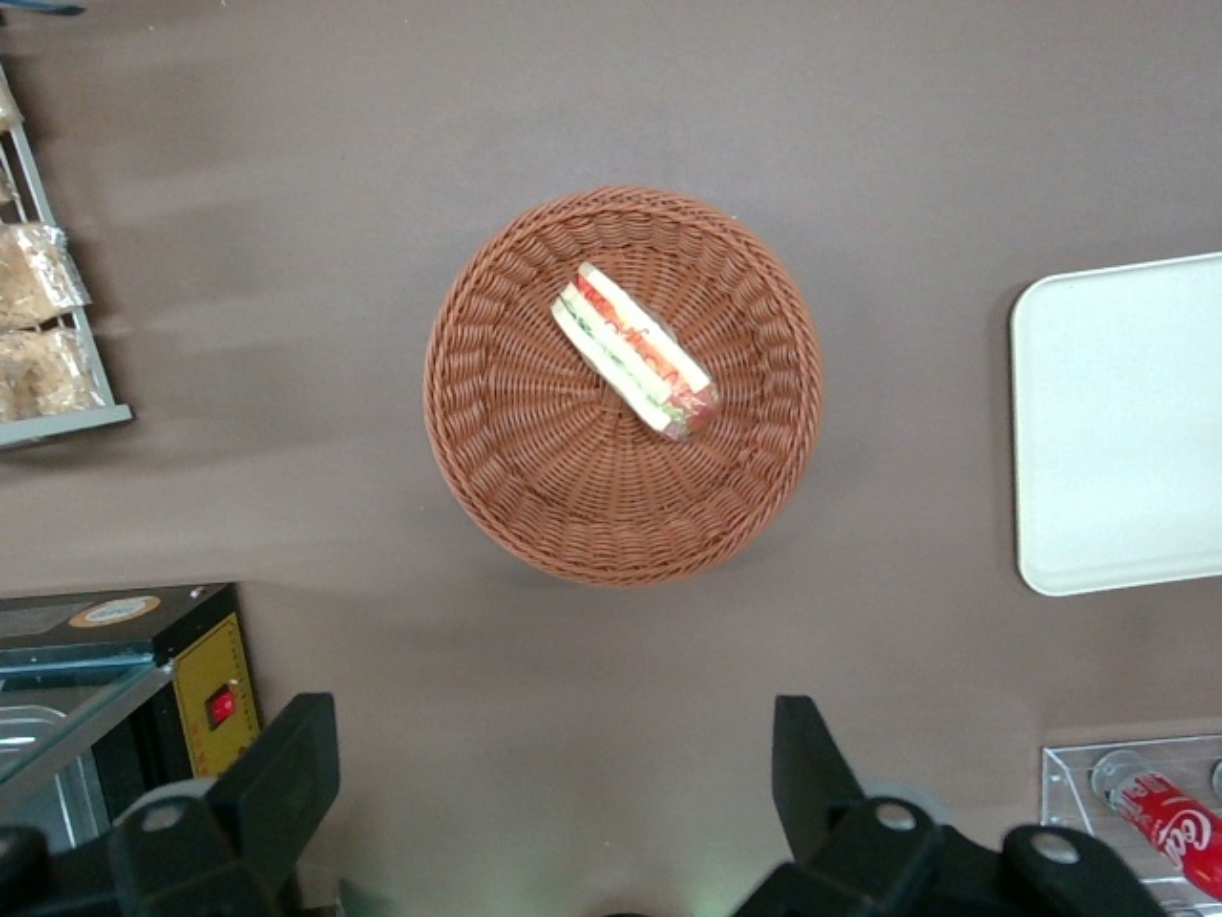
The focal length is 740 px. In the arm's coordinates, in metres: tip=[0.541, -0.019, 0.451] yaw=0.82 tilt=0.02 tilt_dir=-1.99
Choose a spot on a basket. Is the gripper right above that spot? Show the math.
Basket: at (600, 501)
Going straight down, the gripper lands at: (605, 441)
Error right in the picture ≈ -0.006 m
Error up in the picture ≈ -0.049 m
Picture right, in the arm's axes = (cos(yaw), sin(yaw)) = (cos(0.82), sin(0.82)) = (0.682, 0.731)
Picture up, in the arm's axes = (-sin(yaw), cos(yaw)) = (-0.731, 0.682)
Move = error right * picture right + error up * picture up = -0.006 * (0.682, 0.731) + (-0.049) * (-0.731, 0.682) = (0.032, -0.038) m
Goal = tip + move = (0.541, -0.019) + (0.032, -0.038) = (0.573, -0.057) m
Distance to move = sqrt(0.032^2 + (-0.038)^2) = 0.050 m
Lined up (within 0.02 m)? 0.050 >= 0.02, so no
